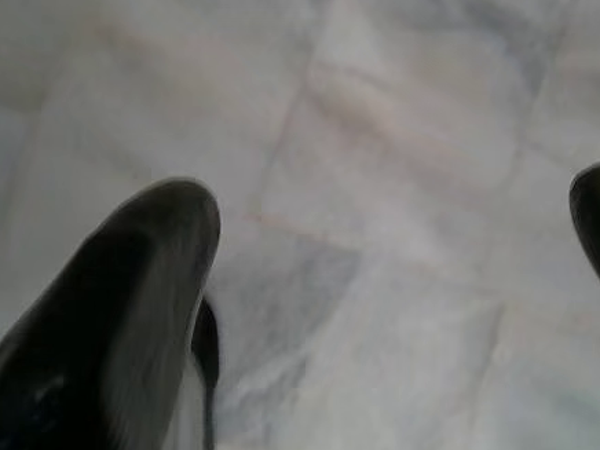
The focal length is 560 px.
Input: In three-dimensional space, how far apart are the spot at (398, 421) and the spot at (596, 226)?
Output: 23.6 inches.
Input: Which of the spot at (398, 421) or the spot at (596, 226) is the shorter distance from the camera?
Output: The spot at (596, 226).
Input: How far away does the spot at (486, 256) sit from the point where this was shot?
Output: 26.0 inches.
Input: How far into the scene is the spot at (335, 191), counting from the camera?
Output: 25.6 inches.
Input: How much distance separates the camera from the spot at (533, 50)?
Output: 26.6 inches.
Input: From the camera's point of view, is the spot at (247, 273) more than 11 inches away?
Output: Yes.
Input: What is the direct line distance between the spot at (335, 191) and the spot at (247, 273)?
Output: 5.4 inches.
